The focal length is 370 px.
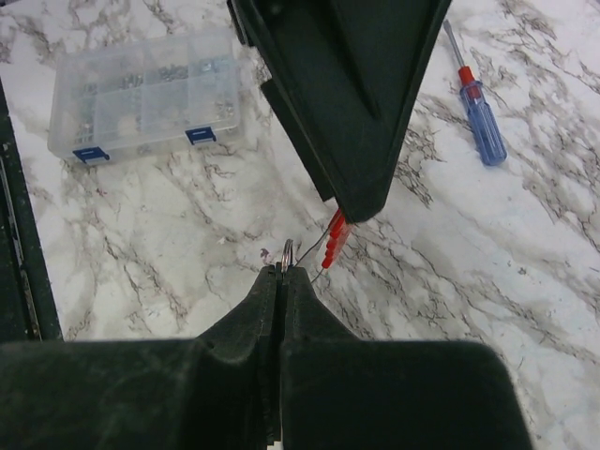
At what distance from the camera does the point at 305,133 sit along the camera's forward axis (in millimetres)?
118

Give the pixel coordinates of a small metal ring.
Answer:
[288, 251]

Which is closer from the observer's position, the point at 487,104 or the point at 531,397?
the point at 531,397

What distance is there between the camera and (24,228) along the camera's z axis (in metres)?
0.40

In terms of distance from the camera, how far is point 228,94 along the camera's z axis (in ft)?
1.33

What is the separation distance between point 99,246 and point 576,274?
468 mm

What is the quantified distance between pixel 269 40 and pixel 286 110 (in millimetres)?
108

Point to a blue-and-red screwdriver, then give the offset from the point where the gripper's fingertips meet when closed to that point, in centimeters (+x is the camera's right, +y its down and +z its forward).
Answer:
(478,116), offset (19.2, -13.7, 23.7)

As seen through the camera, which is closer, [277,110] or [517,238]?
[277,110]

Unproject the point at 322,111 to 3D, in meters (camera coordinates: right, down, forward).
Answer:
(0.006, -0.037, 0.117)

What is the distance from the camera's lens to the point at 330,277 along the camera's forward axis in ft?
1.15

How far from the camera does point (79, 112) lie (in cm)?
39.1

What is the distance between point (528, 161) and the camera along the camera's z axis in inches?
14.97

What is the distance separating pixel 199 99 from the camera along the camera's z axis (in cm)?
39.0

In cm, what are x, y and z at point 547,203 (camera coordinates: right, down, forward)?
(24.4, -2.4, 36.2)

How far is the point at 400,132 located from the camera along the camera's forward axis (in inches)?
4.79

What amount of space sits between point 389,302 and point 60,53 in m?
0.52

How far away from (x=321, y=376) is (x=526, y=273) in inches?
14.72
